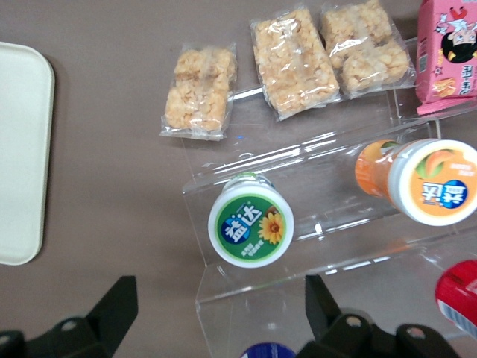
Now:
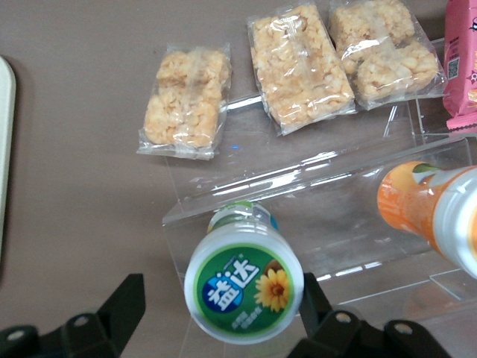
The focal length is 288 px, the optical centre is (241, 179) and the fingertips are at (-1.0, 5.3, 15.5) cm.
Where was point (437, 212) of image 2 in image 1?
[389, 174]
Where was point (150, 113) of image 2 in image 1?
[170, 102]
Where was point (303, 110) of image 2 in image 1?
[297, 99]
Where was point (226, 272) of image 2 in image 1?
[238, 214]
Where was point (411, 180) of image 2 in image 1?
[379, 154]
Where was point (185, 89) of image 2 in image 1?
[198, 82]
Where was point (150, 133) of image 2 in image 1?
[170, 119]
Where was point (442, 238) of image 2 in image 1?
[392, 192]
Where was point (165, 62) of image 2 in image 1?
[181, 59]
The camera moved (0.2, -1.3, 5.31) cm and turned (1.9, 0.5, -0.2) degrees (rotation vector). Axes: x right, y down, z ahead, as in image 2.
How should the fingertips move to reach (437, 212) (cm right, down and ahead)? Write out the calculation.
Same point in image 1: (389, 174)
Lens distortion: small
Without the rotation = (389, 174) rotated by (-1.9, -0.5, 0.2) degrees = (386, 184)
Parallax in x = 386 - 437 = -51 px
Pixels from centre = 386 - 241 = 145 px
Depth = (focal length × move right - pixels from centre × move ahead) / parallax = (288 × 0.2 - 145 × 5.31) / (-51) = (57.6 - 769.95) / (-51) = -712.35 / (-51) = 14.0 cm
Right of the camera = (x - centre x) × depth / focal length = (437 - 241) × 14.0 / 288 = 9.5 cm
Down from the camera = (y - centre y) × depth / focal length = (212 - 179) × 14.0 / 288 = 1.6 cm
Offset = (right, down, depth) - fingertips = (9.5, 1.6, 14.0) - (-1.0, 5.3, 15.5) = (10.5, -3.7, -1.5) cm
Is that point where the fingertips would close? no
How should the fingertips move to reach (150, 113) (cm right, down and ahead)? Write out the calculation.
Same point in image 1: (170, 102)
Lens distortion: small
Without the rotation = (170, 102) rotated by (-1.9, -0.5, 0.2) degrees = (168, 112)
Parallax in x = 168 - 150 = 18 px
Pixels from centre = 168 - 241 = -73 px
Depth = (focal length × move right - pixels from centre × move ahead) / parallax = (288 × 0.2 - (-73) × 5.31) / 18 = (57.6 - (-387.63)) / 18 = 445.23 / 18 = 24.7 cm
Right of the camera = (x - centre x) × depth / focal length = (150 - 241) × 24.7 / 288 = -7.8 cm
Down from the camera = (y - centre y) × depth / focal length = (113 - 179) × 24.7 / 288 = -5.7 cm
Offset = (right, down, depth) - fingertips = (-7.8, -5.7, 24.7) - (-1.0, 5.3, 15.5) = (-6.8, -11.0, 9.2) cm
Is that point where the fingertips would close? no
